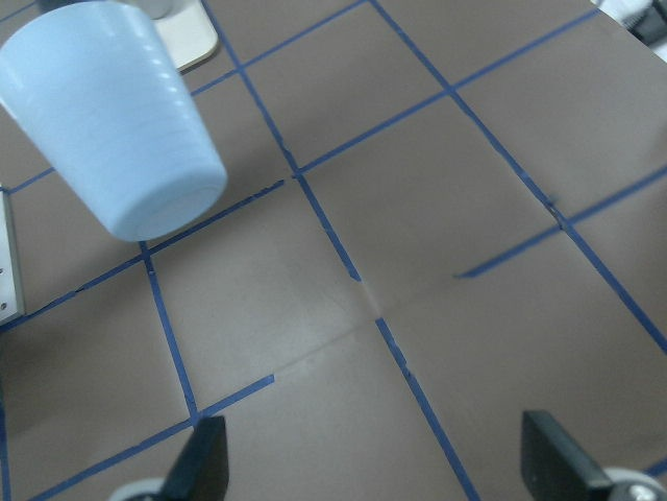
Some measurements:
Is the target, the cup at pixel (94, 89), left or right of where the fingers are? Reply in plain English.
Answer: Left!
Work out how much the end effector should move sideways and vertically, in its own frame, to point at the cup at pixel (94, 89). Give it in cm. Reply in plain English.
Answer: Shift 12.7 centimetres left and 12.6 centimetres up.
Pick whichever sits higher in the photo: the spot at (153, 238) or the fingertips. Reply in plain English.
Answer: The spot at (153, 238) is higher in the photo.
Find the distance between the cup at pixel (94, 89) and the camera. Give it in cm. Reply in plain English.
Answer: It's about 23.1 centimetres away.
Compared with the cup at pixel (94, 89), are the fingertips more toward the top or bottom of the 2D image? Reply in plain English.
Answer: The fingertips are nearer the bottom of the 2D image than the cup at pixel (94, 89).
